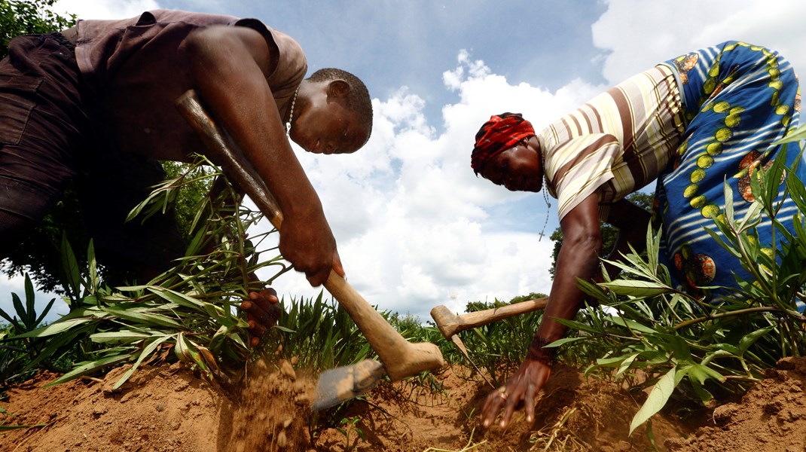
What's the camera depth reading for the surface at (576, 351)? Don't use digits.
one hundred fourteen centimetres

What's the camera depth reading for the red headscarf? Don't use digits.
one hundred thirty-seven centimetres

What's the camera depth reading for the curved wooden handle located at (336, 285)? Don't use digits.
ninety-two centimetres

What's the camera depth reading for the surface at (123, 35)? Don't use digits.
ninety-four centimetres

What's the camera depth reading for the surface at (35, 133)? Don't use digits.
eighty-four centimetres

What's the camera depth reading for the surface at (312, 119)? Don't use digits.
one hundred twenty-one centimetres

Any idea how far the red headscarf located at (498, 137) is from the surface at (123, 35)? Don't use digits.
ninety-two centimetres

